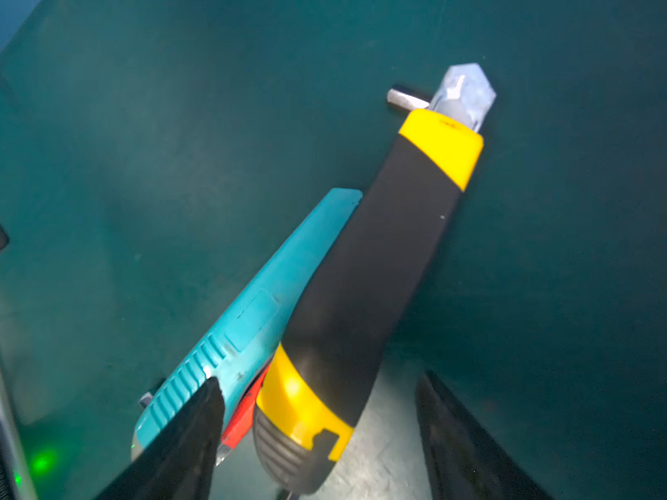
<question>In this picture, how far from the camera is the surface at [120, 291]? Round it.</question>
<answer>15 cm</answer>
<question>How far is the surface at [9, 360] from where the picture was taken? Round it.</question>
<answer>17 cm</answer>
<question>Given 20 cm, is the surface at [324, 344] nearer the camera than that? Yes or no?</question>
<answer>Yes</answer>
<question>Where along the depth axis is the surface at [435, 249], counting from the camera? Round it.</question>
<answer>10 cm</answer>
<question>Would the surface at [394, 38] be more than 8 cm from the camera in this shot? Yes or no?</question>
<answer>Yes</answer>
<question>checking depth order, the surface at [191, 416] or the surface at [187, 29] nearer the camera?</question>
<answer>The surface at [191, 416]</answer>
